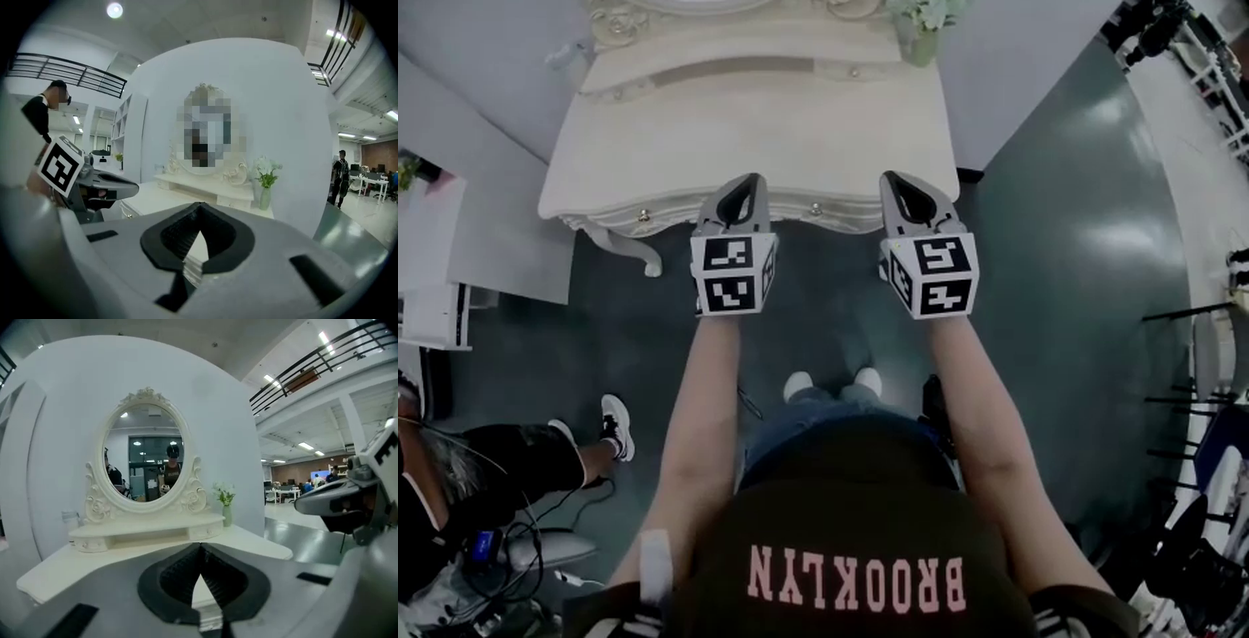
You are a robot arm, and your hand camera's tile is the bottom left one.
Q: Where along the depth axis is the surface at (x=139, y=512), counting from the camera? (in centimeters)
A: I'd say 48 centimeters.
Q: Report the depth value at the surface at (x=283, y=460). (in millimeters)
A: It's about 4134 millimeters away.
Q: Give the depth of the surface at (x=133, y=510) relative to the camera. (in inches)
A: Somewhere near 19 inches.
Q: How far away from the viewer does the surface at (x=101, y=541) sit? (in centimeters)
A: I'd say 32 centimeters.
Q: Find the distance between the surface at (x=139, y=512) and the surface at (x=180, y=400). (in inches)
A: roughly 29 inches
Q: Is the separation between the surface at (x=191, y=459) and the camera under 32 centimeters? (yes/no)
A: No
